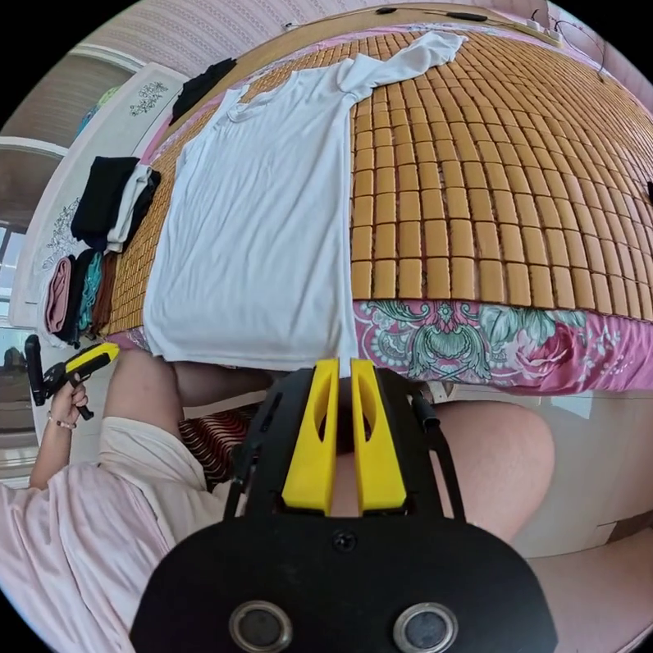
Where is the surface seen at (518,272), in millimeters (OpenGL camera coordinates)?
(204, 66, -195)

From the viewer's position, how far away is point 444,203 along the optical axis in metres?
0.242

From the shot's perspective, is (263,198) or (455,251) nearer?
(455,251)

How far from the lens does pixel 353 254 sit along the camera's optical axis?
0.283m

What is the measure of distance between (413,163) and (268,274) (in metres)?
0.259

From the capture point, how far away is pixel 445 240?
0.235 m

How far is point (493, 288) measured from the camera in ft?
0.675

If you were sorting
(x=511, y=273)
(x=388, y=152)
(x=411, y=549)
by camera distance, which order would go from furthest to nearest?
(x=388, y=152) → (x=511, y=273) → (x=411, y=549)

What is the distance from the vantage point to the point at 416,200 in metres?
0.256

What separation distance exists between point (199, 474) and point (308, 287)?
42.1 cm

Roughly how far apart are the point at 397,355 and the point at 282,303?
170 mm

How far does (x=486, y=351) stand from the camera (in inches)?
8.46

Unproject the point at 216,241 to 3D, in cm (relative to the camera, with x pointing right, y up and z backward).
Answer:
(-21.0, 16.7, -41.0)

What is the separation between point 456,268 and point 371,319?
0.114 metres

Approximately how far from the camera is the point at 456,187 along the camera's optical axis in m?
0.236

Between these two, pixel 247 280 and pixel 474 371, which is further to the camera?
pixel 247 280

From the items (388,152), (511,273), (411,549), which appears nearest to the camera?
(411,549)

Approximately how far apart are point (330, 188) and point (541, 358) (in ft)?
1.154

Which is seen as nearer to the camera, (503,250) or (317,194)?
(503,250)

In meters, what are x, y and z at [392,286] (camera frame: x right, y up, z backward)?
(0.074, 0.046, -0.256)

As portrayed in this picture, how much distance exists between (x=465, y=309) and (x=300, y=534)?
0.249 meters

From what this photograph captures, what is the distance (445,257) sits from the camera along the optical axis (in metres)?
0.235

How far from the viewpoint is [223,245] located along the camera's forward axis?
1.305 feet
